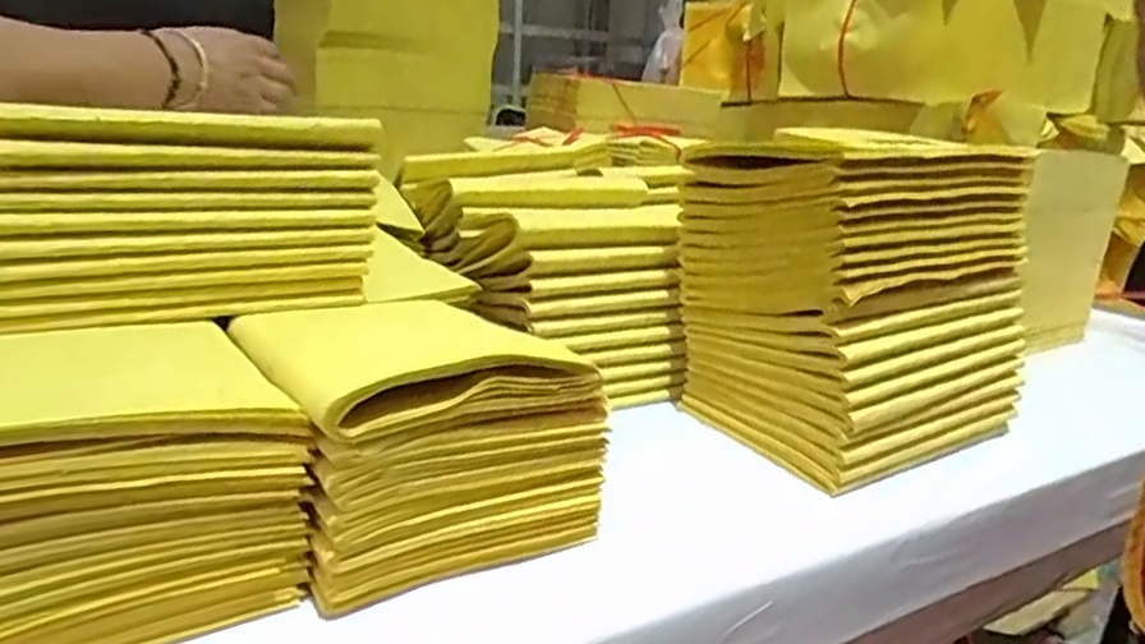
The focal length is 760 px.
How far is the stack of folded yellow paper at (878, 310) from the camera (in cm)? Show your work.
Endpoints: (840, 129), (840, 494)
Physical size ≈ 21.0 cm
Size in the image = 494 − 129 = 365 px
Distance from the camera = focal length × physical size / size in the image = 760 × 21.0 / 365 = 43.7 cm
